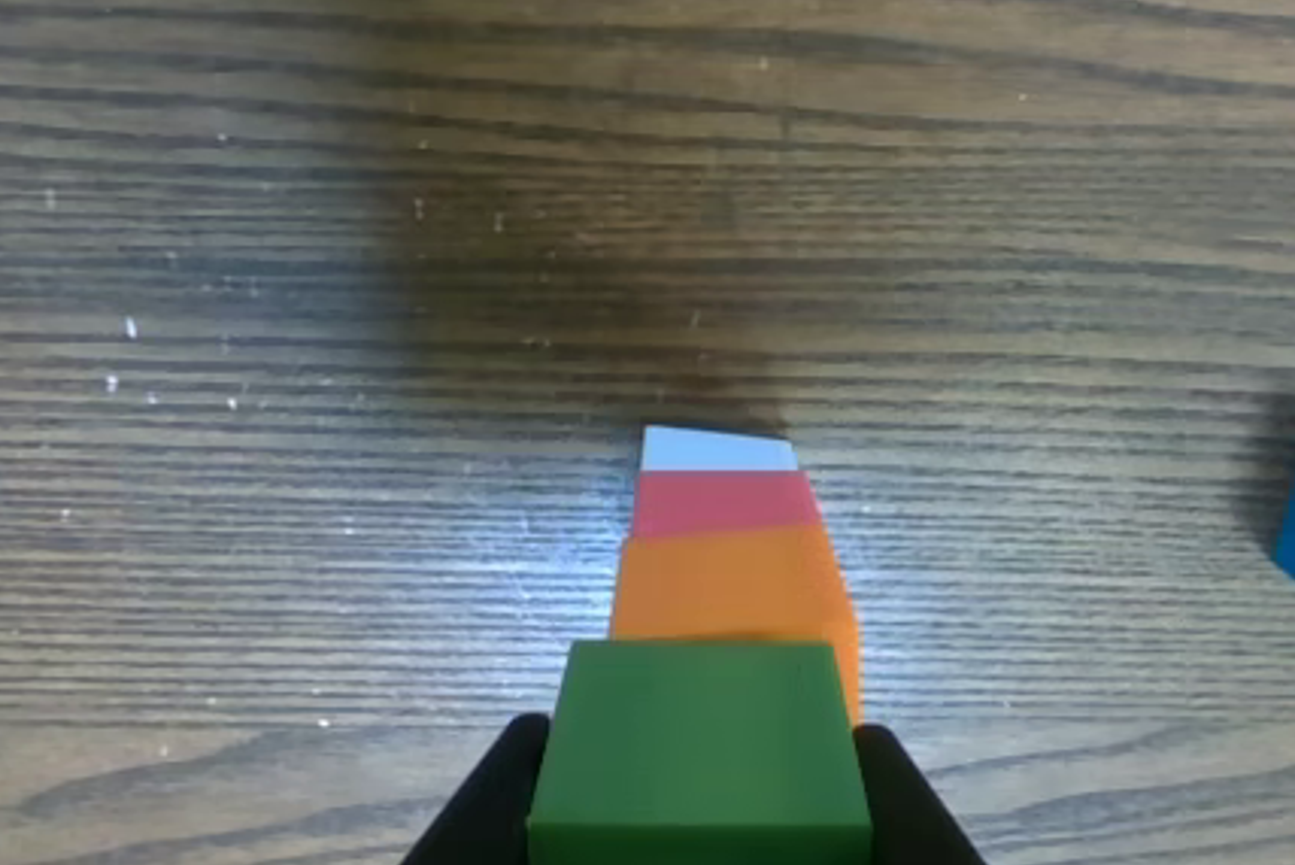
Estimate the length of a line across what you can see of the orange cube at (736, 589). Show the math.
Real span ≈ 2.9 cm
Edge pixels: (626, 552), (856, 629)
Apparent span = √((856 − 626)² + (629 − 552)²) = 243 px
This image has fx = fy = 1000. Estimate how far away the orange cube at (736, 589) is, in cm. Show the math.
Distance = focal length × real span / apparent span = 1000 × 2.9 / 243 = 11.9 cm
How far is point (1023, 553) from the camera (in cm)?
18.4
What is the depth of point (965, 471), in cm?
17.9
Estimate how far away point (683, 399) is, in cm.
17.4
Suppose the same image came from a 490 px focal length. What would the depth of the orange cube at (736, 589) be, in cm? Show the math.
Distance = focal length × real span / apparent span = 490 × 2.9 / 243 = 5.8 cm
